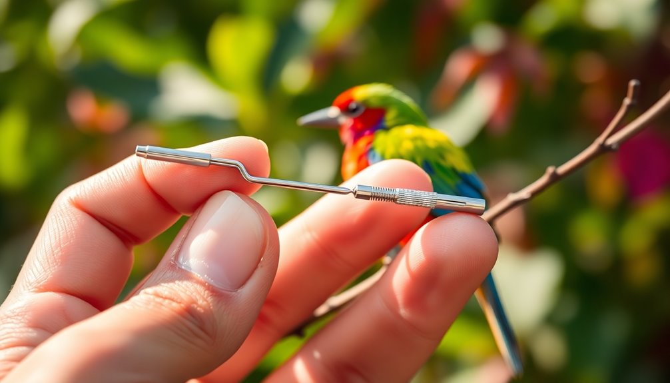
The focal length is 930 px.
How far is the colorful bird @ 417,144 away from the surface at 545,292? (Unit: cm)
16 centimeters
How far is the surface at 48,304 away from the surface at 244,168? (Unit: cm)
9 centimeters
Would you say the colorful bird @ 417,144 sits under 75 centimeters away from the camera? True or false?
true
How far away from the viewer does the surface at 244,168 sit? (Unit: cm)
35 centimeters
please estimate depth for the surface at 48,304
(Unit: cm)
35 centimeters
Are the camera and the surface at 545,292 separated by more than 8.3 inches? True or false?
true
